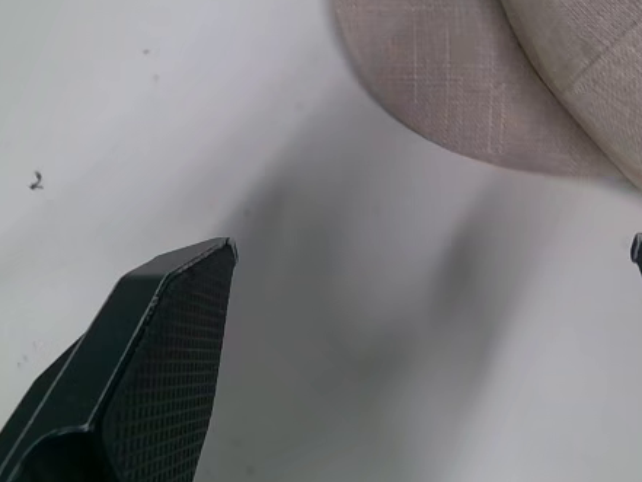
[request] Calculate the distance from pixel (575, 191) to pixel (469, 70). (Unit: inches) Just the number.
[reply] 2.1
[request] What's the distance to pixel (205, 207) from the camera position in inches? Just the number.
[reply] 6.6
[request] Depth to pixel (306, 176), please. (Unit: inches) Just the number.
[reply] 6.9
